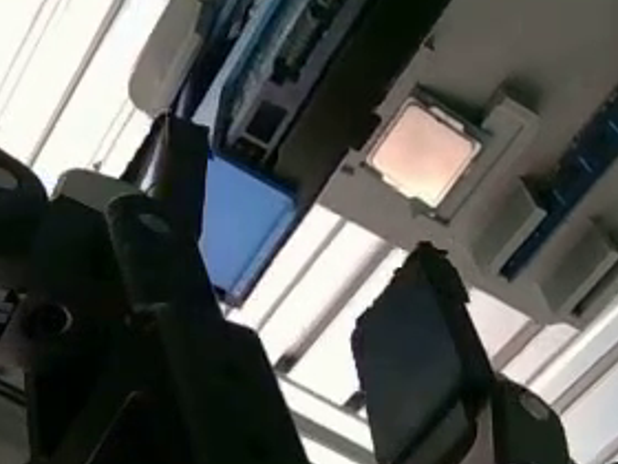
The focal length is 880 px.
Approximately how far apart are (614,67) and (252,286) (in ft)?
0.640

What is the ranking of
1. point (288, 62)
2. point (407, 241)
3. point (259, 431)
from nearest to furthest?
point (259, 431), point (288, 62), point (407, 241)

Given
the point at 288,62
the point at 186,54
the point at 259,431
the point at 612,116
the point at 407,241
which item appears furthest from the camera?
the point at 407,241

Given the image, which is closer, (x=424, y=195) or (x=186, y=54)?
(x=186, y=54)

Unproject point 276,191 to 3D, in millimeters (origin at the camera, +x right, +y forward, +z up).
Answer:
(-7, 177, 8)

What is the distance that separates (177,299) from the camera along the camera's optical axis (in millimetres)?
96

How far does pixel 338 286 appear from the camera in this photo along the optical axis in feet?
1.242

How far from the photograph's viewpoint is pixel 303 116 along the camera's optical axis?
0.175 meters

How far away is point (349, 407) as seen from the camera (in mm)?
414

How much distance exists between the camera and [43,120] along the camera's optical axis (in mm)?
337

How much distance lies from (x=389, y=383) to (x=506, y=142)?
20.7 cm

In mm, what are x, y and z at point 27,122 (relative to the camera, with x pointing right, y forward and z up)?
(-110, 338, 43)

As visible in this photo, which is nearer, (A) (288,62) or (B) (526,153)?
(A) (288,62)

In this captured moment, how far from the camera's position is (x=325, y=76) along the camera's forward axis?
0.563 ft

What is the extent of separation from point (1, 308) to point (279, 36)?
0.095 meters

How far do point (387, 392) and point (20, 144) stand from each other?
0.809 ft

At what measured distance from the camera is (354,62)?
0.170 metres

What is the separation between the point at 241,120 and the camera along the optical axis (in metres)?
0.174

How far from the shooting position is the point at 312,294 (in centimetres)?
38.0

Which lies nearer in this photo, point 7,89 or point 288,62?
point 288,62

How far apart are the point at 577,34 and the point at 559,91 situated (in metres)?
0.021

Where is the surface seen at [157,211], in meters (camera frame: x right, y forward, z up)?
(-0.020, 0.114, 0.003)

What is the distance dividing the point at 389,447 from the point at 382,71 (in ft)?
0.245
